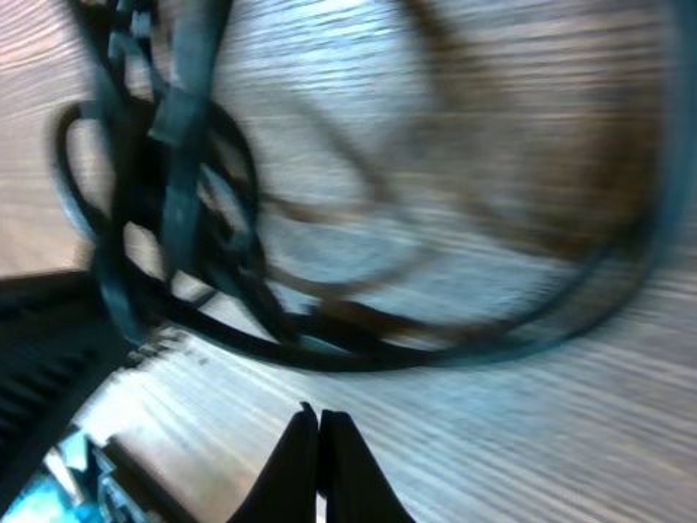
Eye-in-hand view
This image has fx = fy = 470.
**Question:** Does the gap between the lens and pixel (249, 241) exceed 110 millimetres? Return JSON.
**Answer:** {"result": true}

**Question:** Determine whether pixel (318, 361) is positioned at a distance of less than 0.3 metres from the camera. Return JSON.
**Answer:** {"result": true}

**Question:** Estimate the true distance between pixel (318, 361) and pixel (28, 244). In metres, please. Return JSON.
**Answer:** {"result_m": 0.368}

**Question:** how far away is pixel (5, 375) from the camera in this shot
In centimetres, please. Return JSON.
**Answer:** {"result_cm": 10.1}

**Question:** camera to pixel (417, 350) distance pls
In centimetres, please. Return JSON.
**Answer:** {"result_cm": 14.1}

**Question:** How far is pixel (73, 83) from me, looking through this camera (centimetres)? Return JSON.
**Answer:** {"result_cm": 22.2}

